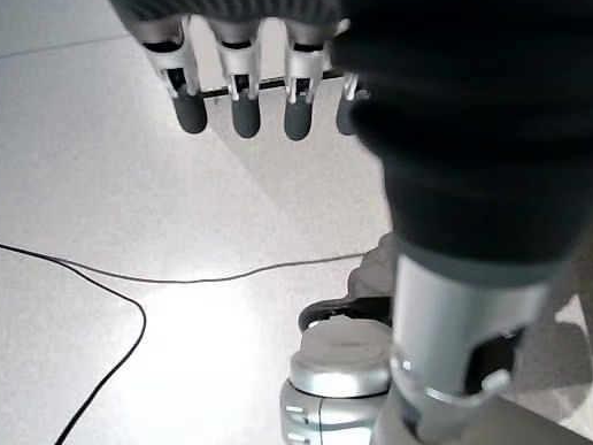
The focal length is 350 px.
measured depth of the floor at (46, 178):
65 centimeters
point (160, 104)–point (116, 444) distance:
60 centimeters
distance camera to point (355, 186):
62 centimeters
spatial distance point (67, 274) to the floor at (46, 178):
19 centimeters
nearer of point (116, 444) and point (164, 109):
point (116, 444)
